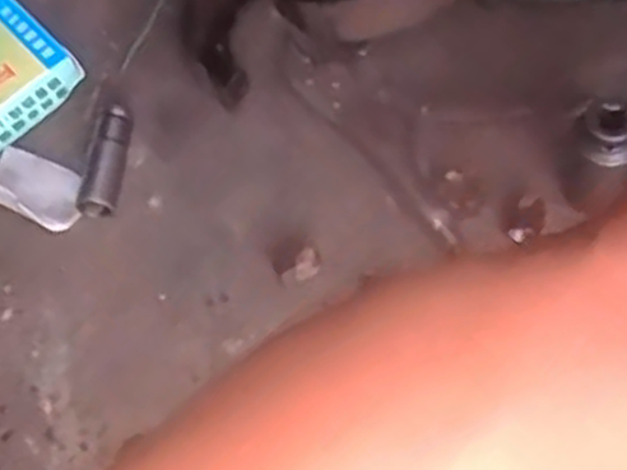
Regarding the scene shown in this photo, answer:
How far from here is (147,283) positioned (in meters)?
0.593

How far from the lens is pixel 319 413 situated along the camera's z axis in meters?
0.164

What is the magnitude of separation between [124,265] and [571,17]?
346 mm

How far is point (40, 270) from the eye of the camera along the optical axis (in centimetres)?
61.3

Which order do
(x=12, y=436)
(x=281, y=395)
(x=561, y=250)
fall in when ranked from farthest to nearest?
(x=12, y=436) → (x=561, y=250) → (x=281, y=395)

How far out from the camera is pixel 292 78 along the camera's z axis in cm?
62.7

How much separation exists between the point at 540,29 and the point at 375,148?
0.494 feet

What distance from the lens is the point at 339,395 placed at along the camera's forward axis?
16.7 centimetres

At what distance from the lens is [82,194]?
1.988 feet

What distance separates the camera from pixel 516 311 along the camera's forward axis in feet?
0.590

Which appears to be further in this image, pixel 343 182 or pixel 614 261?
pixel 343 182

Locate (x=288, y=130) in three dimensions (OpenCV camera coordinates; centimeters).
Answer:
(-1.7, -7.0, 61.0)

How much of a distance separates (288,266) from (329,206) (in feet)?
0.158

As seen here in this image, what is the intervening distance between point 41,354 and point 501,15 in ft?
1.243

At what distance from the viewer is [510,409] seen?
16.4 cm

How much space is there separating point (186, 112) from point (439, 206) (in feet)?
0.658

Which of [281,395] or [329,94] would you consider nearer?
[281,395]

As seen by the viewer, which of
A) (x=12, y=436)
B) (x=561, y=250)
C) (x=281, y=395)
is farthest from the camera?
(x=12, y=436)

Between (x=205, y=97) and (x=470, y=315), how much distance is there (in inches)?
19.52

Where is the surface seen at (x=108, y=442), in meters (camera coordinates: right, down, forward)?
(-0.119, 0.121, 0.544)

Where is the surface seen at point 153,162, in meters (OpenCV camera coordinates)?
(-0.109, -0.050, 0.629)

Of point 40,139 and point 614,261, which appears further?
point 40,139

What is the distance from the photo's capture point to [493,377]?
0.167 meters
